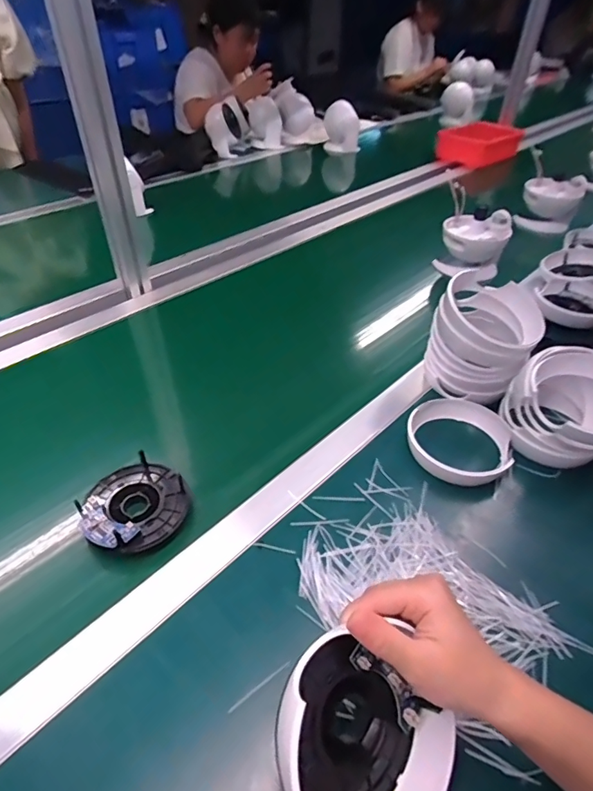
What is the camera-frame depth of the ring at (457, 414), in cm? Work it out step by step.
Opposite edges: (407, 442), (510, 442)
Actual size across the view: about 11.6 cm
Size in the image = 510 - 407 = 103 px
Focal length: about 460 px
Depth = focal length * actual size / size in the image = 460 * 11.6 / 103 = 51.8 cm
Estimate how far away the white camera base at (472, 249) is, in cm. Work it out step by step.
Opposite edges: (442, 234), (512, 234)
Actual size across the view: about 13.1 cm
Size in the image = 512 - 442 = 70 px
Depth = focal length * actual size / size in the image = 460 * 13.1 / 70 = 86.1 cm
